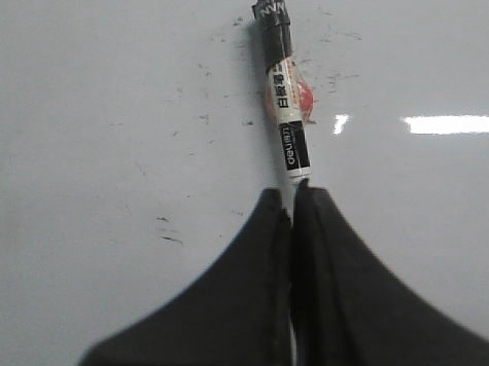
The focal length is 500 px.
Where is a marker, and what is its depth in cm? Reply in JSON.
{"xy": [290, 96], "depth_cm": 29.8}
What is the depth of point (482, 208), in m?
0.316
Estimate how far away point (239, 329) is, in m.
0.063
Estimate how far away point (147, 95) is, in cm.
32.6
